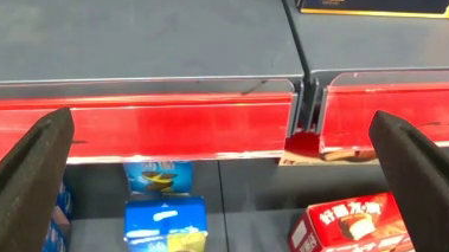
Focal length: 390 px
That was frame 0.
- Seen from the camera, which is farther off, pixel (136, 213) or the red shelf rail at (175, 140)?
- Pixel (136, 213)
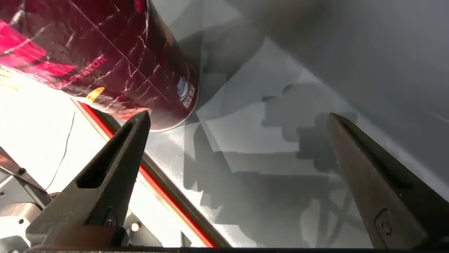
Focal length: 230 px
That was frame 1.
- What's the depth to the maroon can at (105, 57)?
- 3.4 inches
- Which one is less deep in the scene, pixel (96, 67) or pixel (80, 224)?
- Pixel (80, 224)
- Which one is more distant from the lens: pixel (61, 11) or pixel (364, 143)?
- Pixel (364, 143)
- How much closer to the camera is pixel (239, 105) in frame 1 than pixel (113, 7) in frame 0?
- 1.8 inches
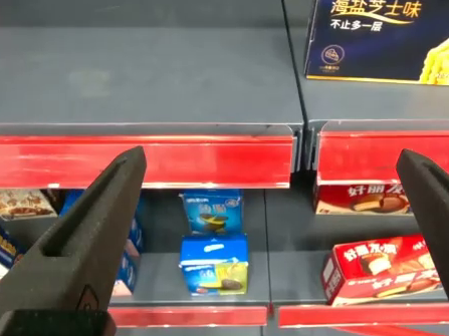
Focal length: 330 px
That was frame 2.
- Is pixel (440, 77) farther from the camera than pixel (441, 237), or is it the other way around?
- Pixel (440, 77)
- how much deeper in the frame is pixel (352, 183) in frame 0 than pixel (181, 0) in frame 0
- 16.6 inches
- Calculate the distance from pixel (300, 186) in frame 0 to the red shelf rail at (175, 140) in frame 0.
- 18.7 inches
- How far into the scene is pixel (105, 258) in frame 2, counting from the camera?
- 3.6 inches
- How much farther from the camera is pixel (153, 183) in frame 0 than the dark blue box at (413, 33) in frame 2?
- 13.8 inches
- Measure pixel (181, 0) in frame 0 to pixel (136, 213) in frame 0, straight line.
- 11.6 inches
